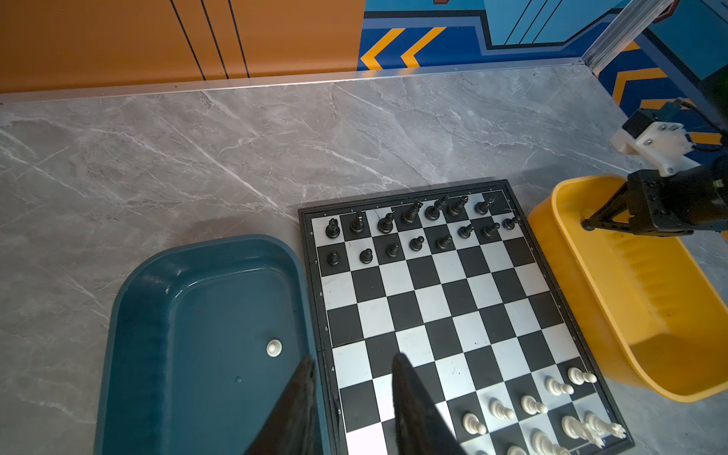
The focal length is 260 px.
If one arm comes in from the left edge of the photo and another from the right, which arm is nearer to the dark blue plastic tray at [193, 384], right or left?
left
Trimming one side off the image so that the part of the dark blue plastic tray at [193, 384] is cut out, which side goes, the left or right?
left
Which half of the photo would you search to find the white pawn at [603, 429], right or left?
right
